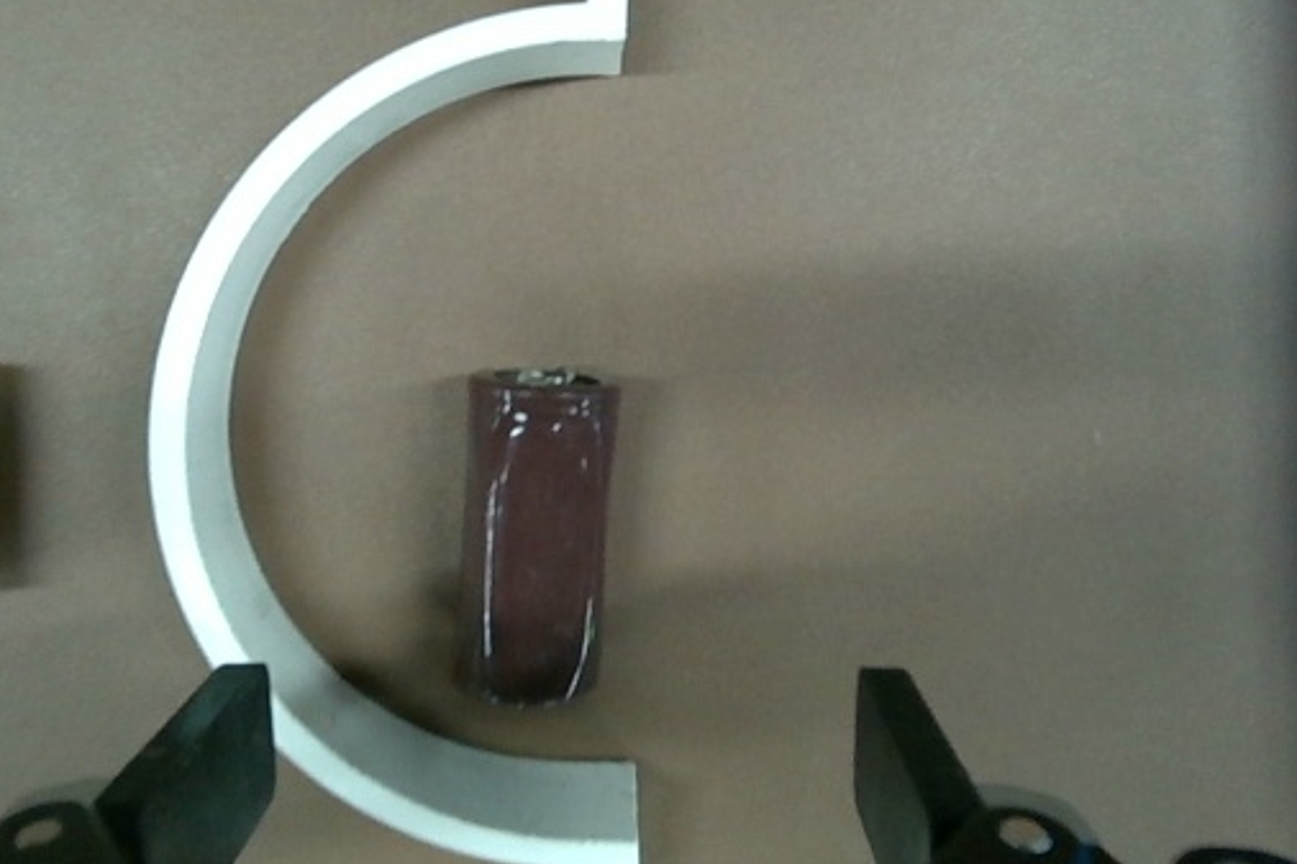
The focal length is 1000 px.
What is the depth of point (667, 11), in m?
0.204
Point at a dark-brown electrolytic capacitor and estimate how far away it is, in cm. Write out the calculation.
Pixel: (539, 534)
Edge pixels: (465, 535), (606, 540)
Apparent size = √((606 - 465)² + (540 - 535)²) = 141 px
True size ≈ 2.7 cm
Distance from the camera = focal length × true size / apparent size = 1000 × 2.7 / 141 = 19.1 cm
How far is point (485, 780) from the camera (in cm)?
20.5
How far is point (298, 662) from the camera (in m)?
0.201
